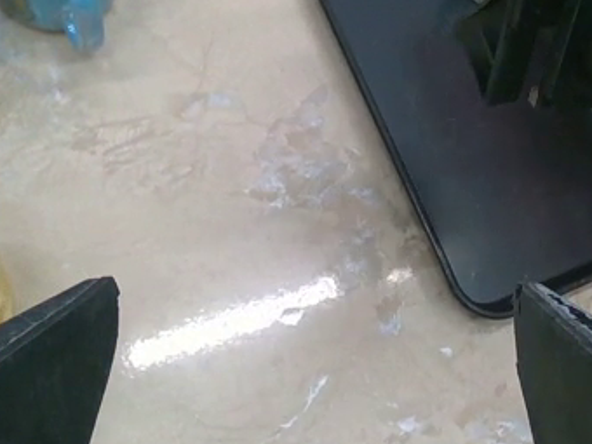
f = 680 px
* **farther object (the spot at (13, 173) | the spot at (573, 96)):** spot at (13, 173)
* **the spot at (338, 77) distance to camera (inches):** 22
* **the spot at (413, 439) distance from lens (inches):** 18
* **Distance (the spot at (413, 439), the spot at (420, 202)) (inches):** 7
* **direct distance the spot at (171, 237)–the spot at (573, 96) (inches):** 11
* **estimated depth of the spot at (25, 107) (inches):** 19
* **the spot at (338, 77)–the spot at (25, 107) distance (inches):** 9
